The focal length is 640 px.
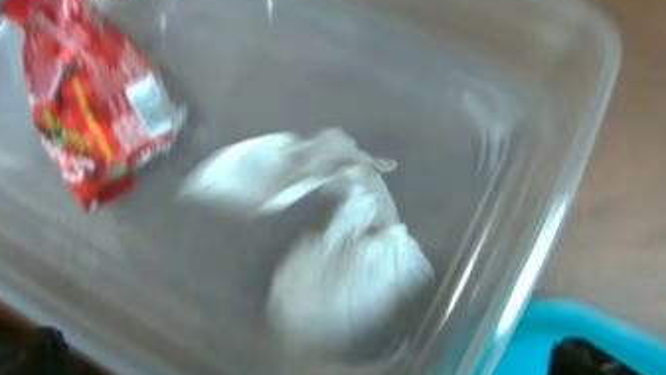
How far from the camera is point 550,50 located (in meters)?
0.238

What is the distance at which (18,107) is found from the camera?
35.6 cm

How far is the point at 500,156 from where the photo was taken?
0.315m

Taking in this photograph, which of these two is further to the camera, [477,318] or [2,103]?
[2,103]

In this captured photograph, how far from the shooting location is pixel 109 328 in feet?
1.094

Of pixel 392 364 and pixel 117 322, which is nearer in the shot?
pixel 392 364

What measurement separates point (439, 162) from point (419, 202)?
22 mm

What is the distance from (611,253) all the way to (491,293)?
61mm

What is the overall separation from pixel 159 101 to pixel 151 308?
0.106m

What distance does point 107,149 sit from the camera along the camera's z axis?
12.36 inches

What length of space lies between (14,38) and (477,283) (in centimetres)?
29.0

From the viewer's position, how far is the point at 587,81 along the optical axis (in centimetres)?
21.6

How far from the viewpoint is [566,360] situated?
0.093 meters

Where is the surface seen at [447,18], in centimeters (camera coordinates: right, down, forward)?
(5.0, -7.4, 27.8)

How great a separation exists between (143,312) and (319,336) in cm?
9.2

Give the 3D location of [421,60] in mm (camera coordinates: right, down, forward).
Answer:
(45, -65, 324)

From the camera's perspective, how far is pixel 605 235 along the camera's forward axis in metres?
0.308

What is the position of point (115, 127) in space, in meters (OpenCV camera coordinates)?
(-0.109, -0.030, 0.316)

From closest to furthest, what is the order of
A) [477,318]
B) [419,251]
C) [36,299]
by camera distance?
[477,318] < [419,251] < [36,299]

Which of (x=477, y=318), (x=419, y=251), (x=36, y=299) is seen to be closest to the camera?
(x=477, y=318)

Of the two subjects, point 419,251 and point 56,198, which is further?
point 56,198

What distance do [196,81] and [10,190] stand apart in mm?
121

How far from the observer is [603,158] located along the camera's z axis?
0.313 metres
